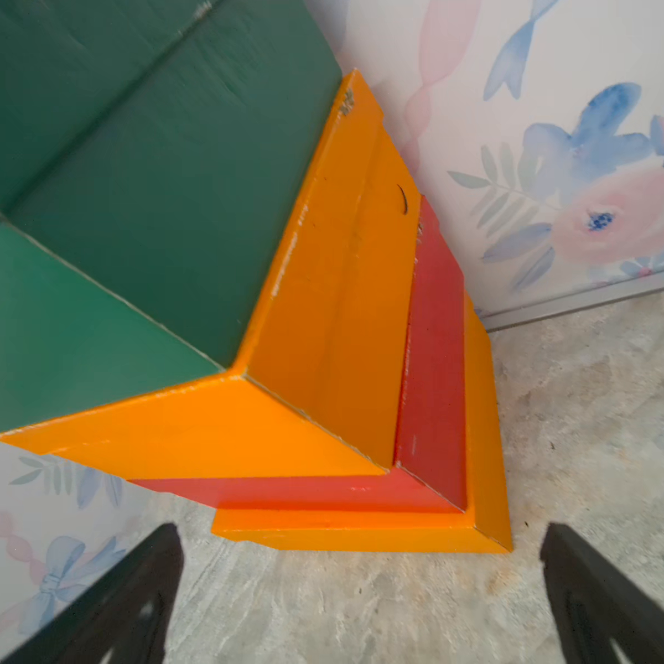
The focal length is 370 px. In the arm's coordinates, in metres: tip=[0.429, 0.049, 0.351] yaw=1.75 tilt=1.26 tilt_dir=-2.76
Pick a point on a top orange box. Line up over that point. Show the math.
Top orange box: pixel (297, 413)
Where the gripper would land: (588, 653)
Error right in the image ~ -0.051 m
Error up in the image ~ 0.060 m
Image right, in the arm's axes = (cos(yaw), sin(yaw)) = (cos(1.75), sin(1.75)) = (-0.178, 0.984)
Image up, in the arm's axes = (-sin(yaw), cos(yaw)) = (-0.984, -0.178)
Move = error right * image right + error up * image up = -0.051 * (-0.178, 0.984) + 0.060 * (-0.984, -0.178) = (-0.050, -0.061) m
Target = tip + move = (0.429, 0.049) + (-0.050, -0.061) = (0.379, -0.012) m
Length of the move = sqrt((-0.050)**2 + (-0.061)**2) = 0.079 m
Lined up before the move (within 0.02 m)? 0.079 >= 0.02, so no
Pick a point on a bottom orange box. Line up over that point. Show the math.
Bottom orange box: pixel (474, 531)
Where the gripper would land: (588, 653)
Error right in the image ~ -0.047 m
Error up in the image ~ 0.067 m
Image right, in the arm's axes = (cos(yaw), sin(yaw)) = (cos(1.75), sin(1.75)) = (-0.178, 0.984)
Image up, in the arm's axes = (-sin(yaw), cos(yaw)) = (-0.984, -0.178)
Move = error right * image right + error up * image up = -0.047 * (-0.178, 0.984) + 0.067 * (-0.984, -0.178) = (-0.058, -0.058) m
Target = tip + move = (0.429, 0.049) + (-0.058, -0.058) = (0.371, -0.009) m
Length of the move = sqrt((-0.058)**2 + (-0.058)**2) = 0.082 m
Lined up before the move (within 0.02 m)? 0.082 >= 0.02, so no
